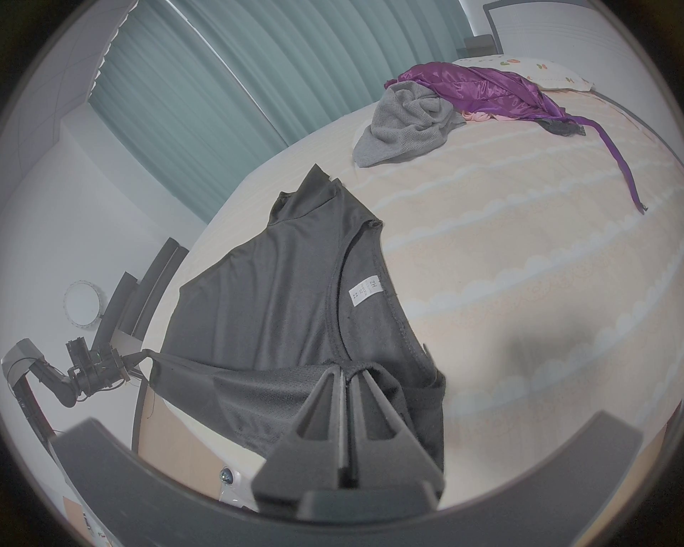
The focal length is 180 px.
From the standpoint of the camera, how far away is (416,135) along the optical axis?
0.240m

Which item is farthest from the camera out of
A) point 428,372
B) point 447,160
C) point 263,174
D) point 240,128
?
point 240,128

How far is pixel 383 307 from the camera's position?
154mm

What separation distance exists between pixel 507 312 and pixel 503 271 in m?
0.036

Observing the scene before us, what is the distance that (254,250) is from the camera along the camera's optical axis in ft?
1.097

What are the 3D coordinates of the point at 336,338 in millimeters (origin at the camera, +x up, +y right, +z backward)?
(-58, -4, -159)

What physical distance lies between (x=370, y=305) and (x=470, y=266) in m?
0.094

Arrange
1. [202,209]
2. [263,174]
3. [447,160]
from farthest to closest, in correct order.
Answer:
[202,209], [263,174], [447,160]

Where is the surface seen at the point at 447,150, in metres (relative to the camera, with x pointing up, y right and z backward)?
(0.199, 0.172, -0.240)

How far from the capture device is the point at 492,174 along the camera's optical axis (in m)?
0.173

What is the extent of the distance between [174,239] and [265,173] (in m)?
1.855

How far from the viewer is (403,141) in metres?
0.247

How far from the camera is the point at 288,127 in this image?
122.6 centimetres

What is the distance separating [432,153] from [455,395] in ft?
1.080

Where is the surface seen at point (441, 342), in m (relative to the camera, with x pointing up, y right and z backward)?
(-0.051, 0.074, -0.121)

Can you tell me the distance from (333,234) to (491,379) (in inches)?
8.86

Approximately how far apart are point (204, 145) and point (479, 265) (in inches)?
88.85

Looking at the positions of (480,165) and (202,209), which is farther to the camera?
(202,209)

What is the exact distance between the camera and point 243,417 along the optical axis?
0.149m

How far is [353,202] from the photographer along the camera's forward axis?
0.254m

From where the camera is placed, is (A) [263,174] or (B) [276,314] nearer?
(B) [276,314]

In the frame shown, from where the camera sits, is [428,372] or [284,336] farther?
[284,336]

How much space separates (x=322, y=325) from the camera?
17.5cm
